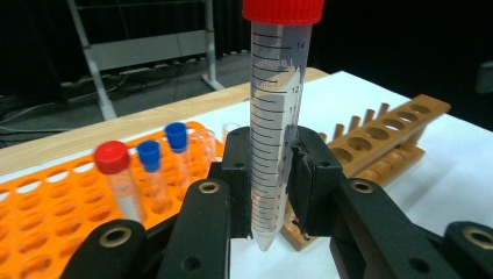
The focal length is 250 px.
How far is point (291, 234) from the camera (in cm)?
23.5
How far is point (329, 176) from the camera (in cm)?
7.3
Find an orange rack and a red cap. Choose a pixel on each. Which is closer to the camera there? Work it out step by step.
Orange rack: pixel (57, 201), depth ≈ 21.3 cm
Red cap: pixel (274, 12), depth ≈ 6.2 cm
Compare the depths: 6.2 < 21.3
Closer to the camera: red cap
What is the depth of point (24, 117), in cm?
150.8
